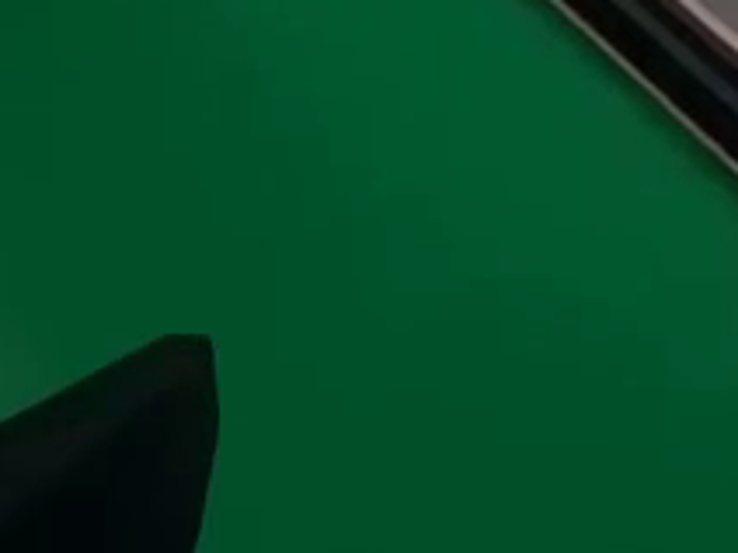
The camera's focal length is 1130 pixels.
**What's the z-distance of pixel (144, 179) from the camera? Tell me briefly.**
Somewhere near 0.366m.

**Guess how far pixel (186, 137) is from the lens. Answer in a sentence.**
The depth is 0.374m.

**Which of pixel (322, 43) and pixel (583, 519) is at the greater distance from the camera? Answer in a sentence.**
It's pixel (322, 43).

**Report the depth value at pixel (168, 231). Answer in a sentence.**
It's 0.357m away.

